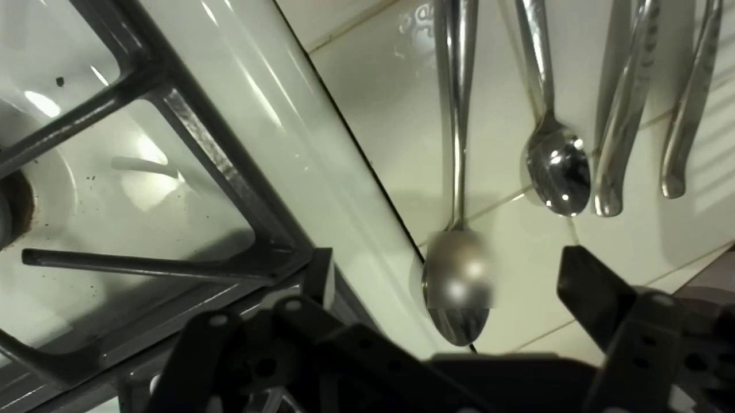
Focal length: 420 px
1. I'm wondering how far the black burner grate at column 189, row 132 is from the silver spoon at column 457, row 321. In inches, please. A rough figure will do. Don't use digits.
Six inches
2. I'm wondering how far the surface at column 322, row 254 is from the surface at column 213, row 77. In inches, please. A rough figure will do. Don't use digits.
Four inches
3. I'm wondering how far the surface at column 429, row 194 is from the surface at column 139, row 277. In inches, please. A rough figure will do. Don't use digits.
Seven inches
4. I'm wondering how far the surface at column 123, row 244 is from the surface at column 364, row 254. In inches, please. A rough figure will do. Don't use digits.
Five inches
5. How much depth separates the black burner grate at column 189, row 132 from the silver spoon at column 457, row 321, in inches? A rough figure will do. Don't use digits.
Two inches
